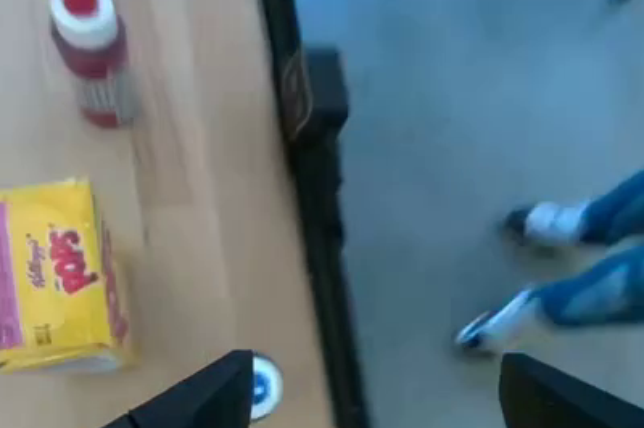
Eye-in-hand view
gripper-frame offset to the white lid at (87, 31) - 0.121 metres to the left, then 0.084 metres up, then 0.168 metres forward
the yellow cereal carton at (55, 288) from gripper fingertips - 0.135 metres
